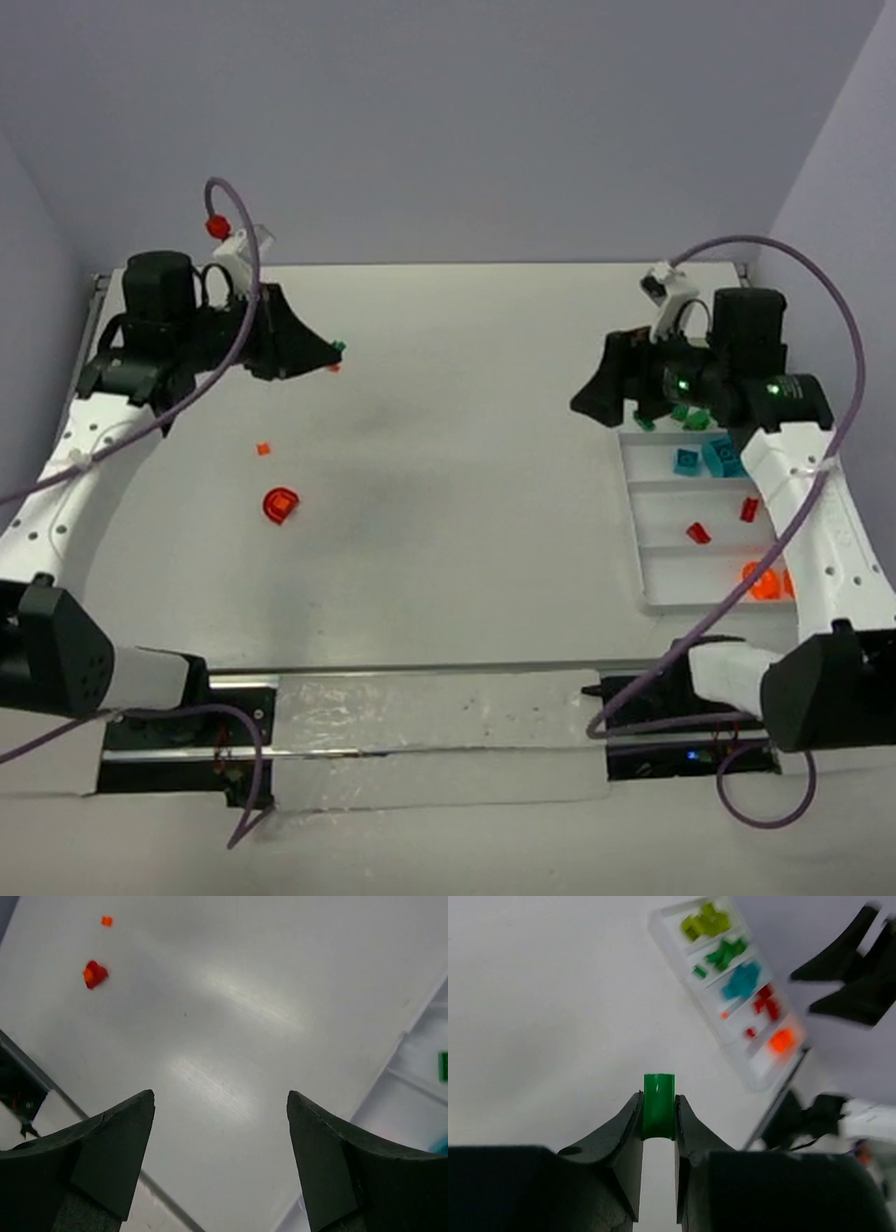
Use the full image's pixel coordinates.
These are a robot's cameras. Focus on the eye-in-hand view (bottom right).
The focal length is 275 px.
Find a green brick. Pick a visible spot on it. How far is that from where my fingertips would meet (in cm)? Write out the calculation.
Where the fingertips would meet: at (660, 1098), depth ≈ 14.9 cm
Green brick: at (658, 1118), depth ≈ 13.5 cm
Forward = object depth − fingertip depth = 13.5 − 14.9 = -1.4 cm
Right of the fingertips ≈ 0.0 cm
Down from the fingertips ≈ 0.8 cm
Straight-line distance = √(forward² + right² + down²) = √((-1.4)² + 0.0² + 0.8²) = 1.6 cm
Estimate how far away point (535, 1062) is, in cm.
37.0
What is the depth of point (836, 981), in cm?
39.4
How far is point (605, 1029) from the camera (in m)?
0.443
